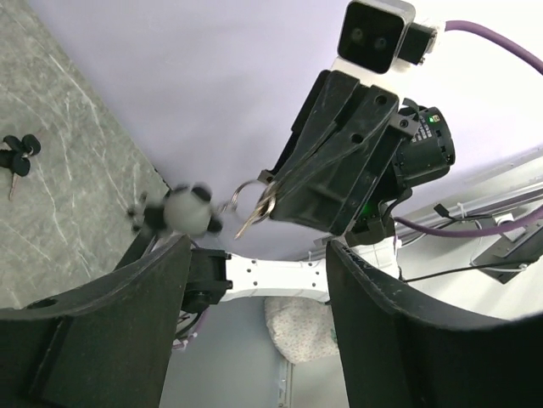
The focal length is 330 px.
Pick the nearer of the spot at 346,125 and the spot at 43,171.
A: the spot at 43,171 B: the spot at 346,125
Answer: B
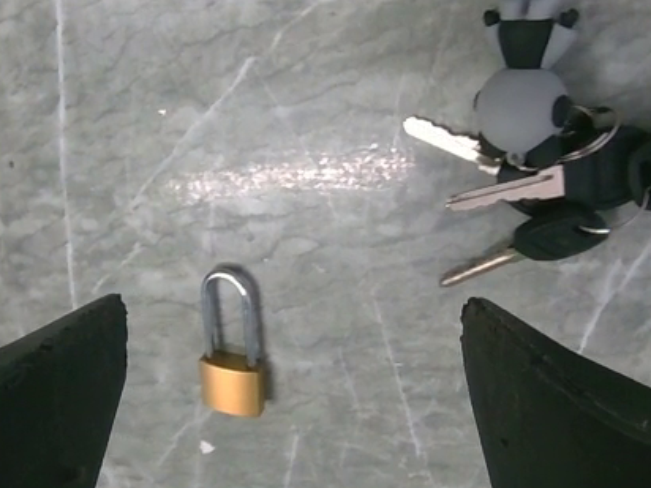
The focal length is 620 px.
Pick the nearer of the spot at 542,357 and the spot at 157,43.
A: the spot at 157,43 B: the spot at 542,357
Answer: B
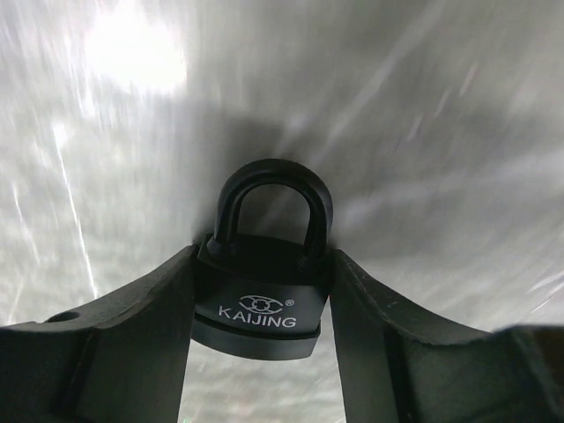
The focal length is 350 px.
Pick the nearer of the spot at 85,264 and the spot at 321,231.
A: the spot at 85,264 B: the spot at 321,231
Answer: B
